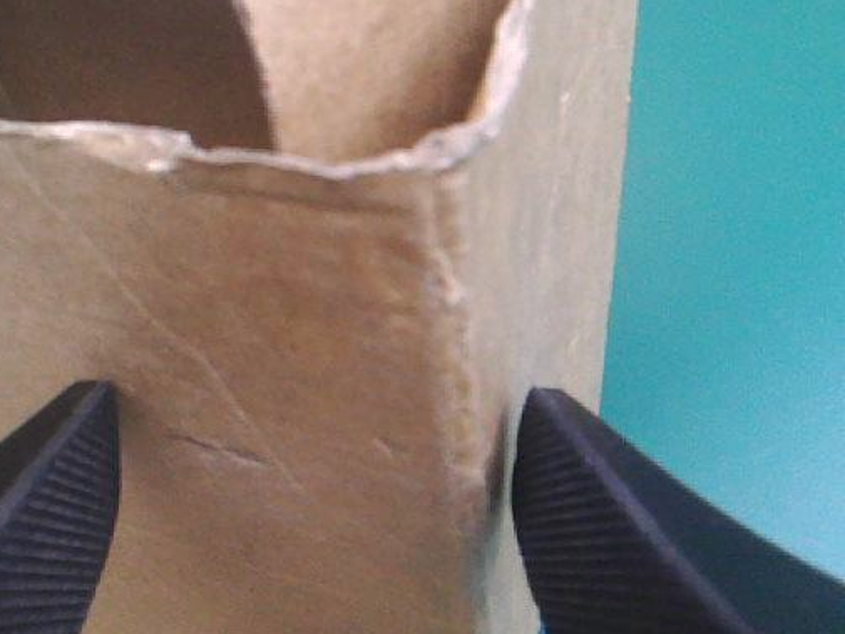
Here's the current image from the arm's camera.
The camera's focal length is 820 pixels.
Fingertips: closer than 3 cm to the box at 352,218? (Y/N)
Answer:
N
